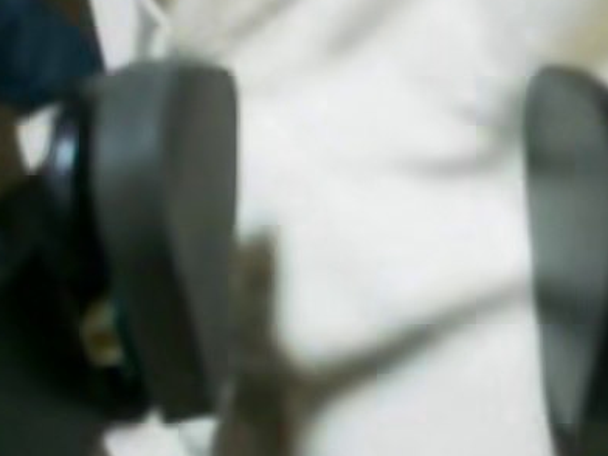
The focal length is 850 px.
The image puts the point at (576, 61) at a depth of 111 millimetres.
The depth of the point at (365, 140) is 141 millimetres.
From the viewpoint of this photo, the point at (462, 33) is 128 millimetres away.
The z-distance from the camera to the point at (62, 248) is 88 millimetres.
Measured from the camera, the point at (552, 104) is 106 millimetres away.
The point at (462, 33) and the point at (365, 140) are 24 millimetres apart.
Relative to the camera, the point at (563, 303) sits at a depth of 96 millimetres.
